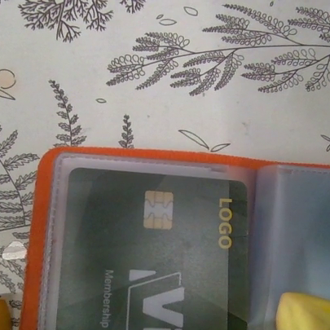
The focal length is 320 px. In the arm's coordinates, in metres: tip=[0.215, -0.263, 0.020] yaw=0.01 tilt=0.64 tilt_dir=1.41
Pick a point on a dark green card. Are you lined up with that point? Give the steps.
Dark green card: at (159, 277)
Spot straight below the gripper: (143, 311)
Gap right in the image ~ 0.004 m
Gap up in the image ~ 0.011 m
Image right, in the arm's axes = (cos(yaw), sin(yaw)) = (cos(0.01), sin(0.01)) = (1.000, 0.010)
Image up, in the arm's axes = (-sin(yaw), cos(yaw)) = (-0.010, 1.000)
Move = gap right * image right + gap up * image up = 0.004 * (1.000, 0.010) + 0.011 * (-0.010, 1.000) = (0.004, 0.011) m
New position = tip + move = (0.215, -0.263) + (0.004, 0.011) = (0.219, -0.252) m
Length of the move = sqrt(0.004**2 + 0.011**2) = 0.012 m
Lined up (within 0.02 m)? 0.012 < 0.02, so yes
